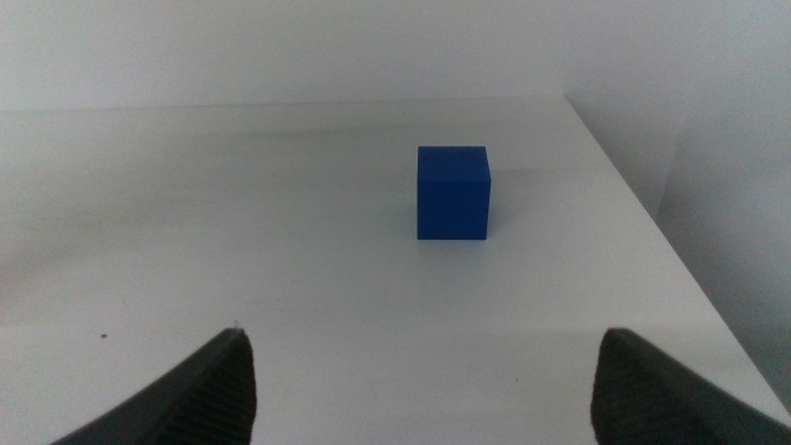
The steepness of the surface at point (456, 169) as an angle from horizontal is 0 degrees.
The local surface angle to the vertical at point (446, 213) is 3 degrees.
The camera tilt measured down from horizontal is 34 degrees.
